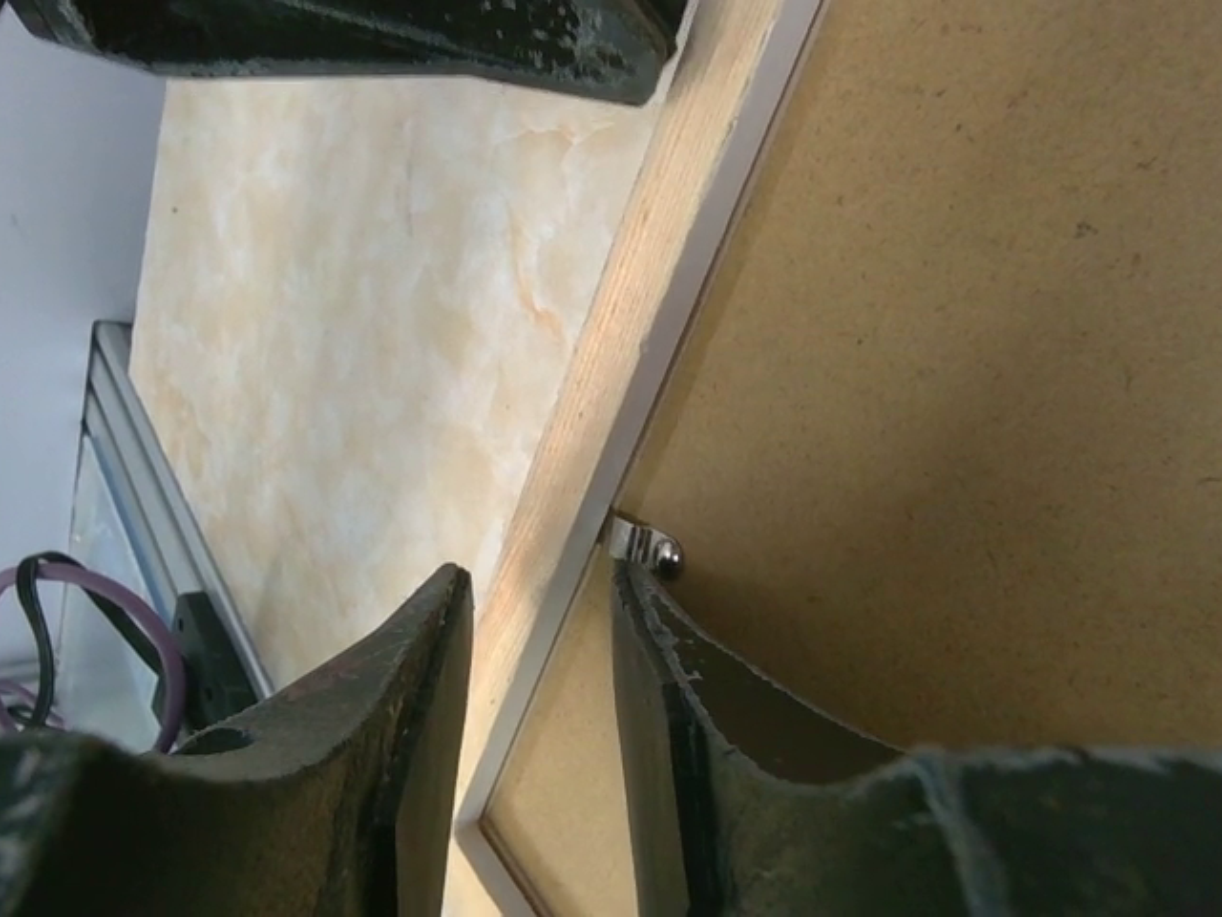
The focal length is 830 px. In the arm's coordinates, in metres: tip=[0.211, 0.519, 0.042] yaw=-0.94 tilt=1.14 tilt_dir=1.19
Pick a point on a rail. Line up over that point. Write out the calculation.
Rail: at (671, 249)
Where the gripper would land: (572, 574)
Gap right in the image ~ 0.028 m
Gap up in the image ~ 0.054 m
Image right, in the arm's axes = (cos(yaw), sin(yaw)) = (cos(-0.94), sin(-0.94)) = (0.590, -0.808)
Image up, in the arm's axes = (-sin(yaw), cos(yaw)) = (0.808, 0.590)
Move = gap right * image right + gap up * image up = 0.028 * (0.590, -0.808) + 0.054 * (0.808, 0.590) = (0.060, 0.009) m
New position = tip + move = (0.211, 0.519) + (0.060, 0.009) = (0.271, 0.528) m
Distance to move = sqrt(0.060**2 + 0.009**2) = 0.061 m
Lined up before the move (within 0.02 m)? 0.061 >= 0.02, so no
